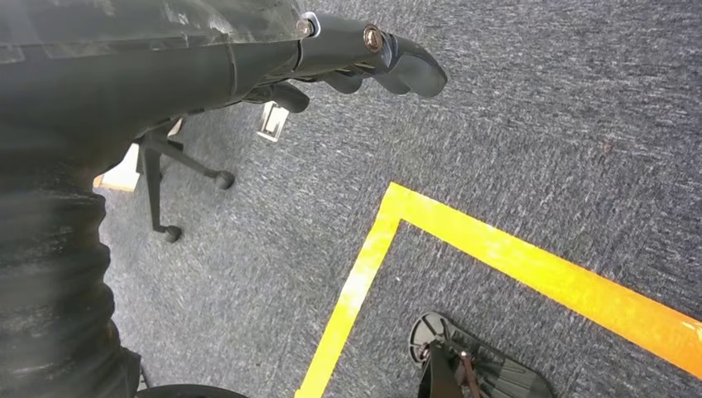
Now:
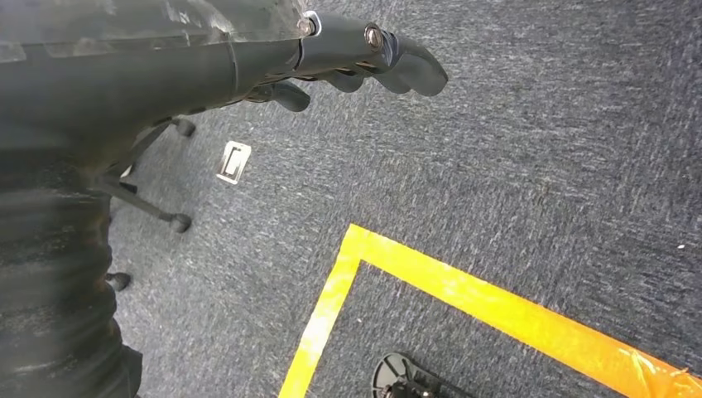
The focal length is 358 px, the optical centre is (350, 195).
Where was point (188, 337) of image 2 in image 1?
[234, 287]
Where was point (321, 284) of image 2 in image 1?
[360, 242]
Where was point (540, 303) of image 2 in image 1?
[594, 269]
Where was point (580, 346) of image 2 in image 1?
[636, 316]
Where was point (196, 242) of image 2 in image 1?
[239, 198]
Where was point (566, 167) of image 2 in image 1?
[636, 121]
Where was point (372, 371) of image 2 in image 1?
[410, 329]
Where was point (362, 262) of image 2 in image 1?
[402, 221]
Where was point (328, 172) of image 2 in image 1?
[368, 128]
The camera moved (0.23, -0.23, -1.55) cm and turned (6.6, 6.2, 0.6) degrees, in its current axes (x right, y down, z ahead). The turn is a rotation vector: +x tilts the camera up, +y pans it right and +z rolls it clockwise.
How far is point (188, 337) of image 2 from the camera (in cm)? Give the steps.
Same point in image 1: (234, 287)
Lens distortion: small
Corrected for the turn = (234, 287) rotated by (-6.6, -6.2, -0.6) degrees = (185, 339)
Parallax in x = 185 - 188 = -3 px, too small to triangulate
Depth: about 104.4 cm
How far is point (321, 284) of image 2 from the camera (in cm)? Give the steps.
Same point in image 1: (360, 242)
Lens distortion: small
Corrected for the turn = (360, 242) rotated by (-6.6, -6.2, -0.6) degrees = (322, 285)
Parallax in x = 322 - 321 = 1 px, too small to triangulate
Depth: about 79.8 cm
